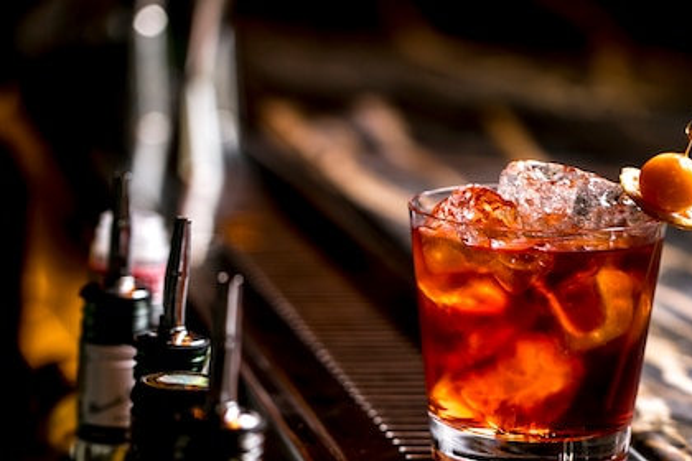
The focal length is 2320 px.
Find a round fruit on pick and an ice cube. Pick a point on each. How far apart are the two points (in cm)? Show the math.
Round fruit on pick: at (669, 181), depth ≈ 79.0 cm
Ice cube: at (565, 198), depth ≈ 80.4 cm
Offset in the image plane ≈ 3.5 cm
Depth offset = 80.4 - 79.0 = 1.4 cm
Straight-line distance = √(offset in the image plane² + depth offset²) = √(3.5² + 1.4²) = 3.8 cm
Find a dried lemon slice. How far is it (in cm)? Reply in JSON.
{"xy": [677, 219], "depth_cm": 79.1}
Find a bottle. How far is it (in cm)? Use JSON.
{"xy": [150, 455], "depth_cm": 76.5}
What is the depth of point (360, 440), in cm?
88.4
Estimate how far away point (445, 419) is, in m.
0.830
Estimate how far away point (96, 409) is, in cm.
85.5
